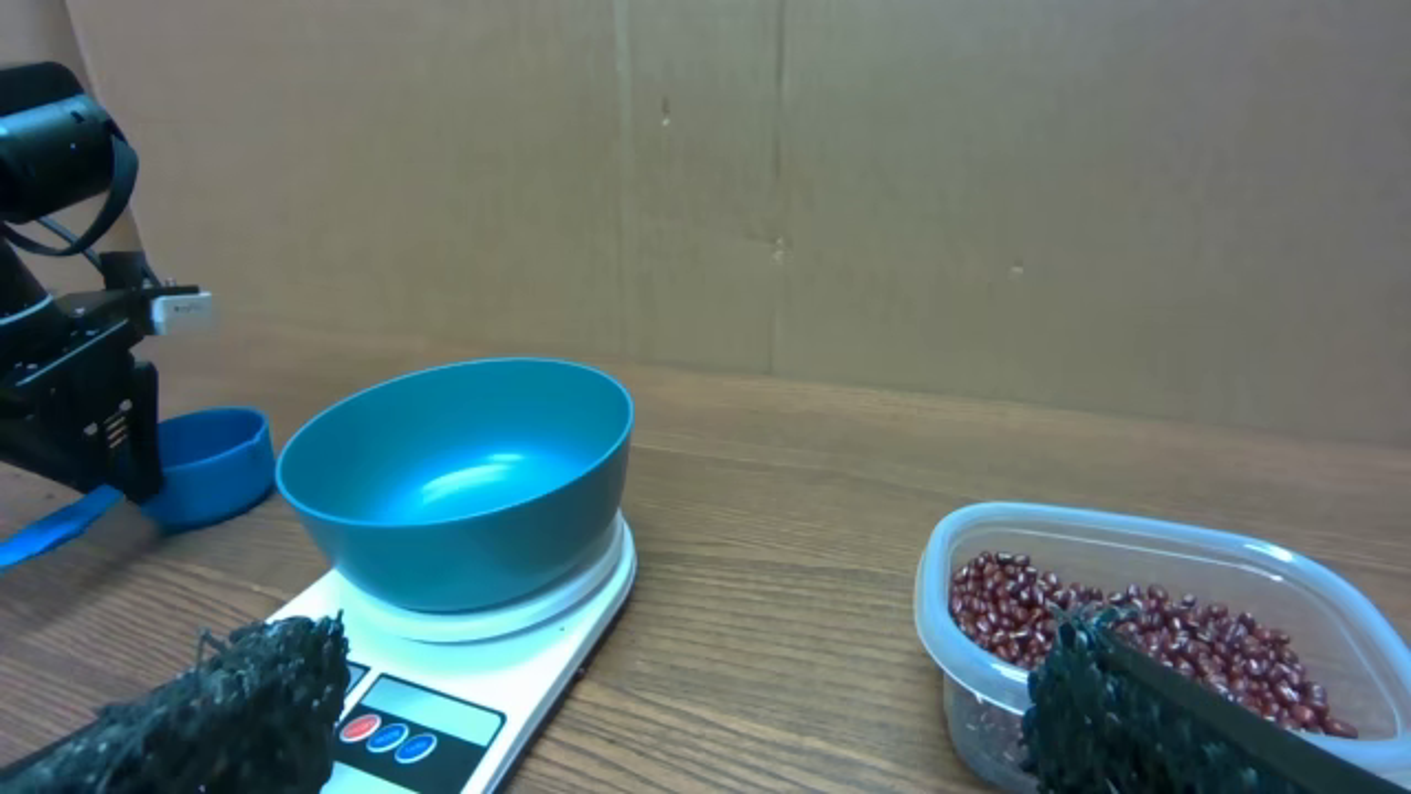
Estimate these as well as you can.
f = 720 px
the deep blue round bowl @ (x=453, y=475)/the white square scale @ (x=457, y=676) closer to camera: the white square scale
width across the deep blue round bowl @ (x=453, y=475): 136mm
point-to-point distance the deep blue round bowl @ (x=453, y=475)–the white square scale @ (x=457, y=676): 138mm
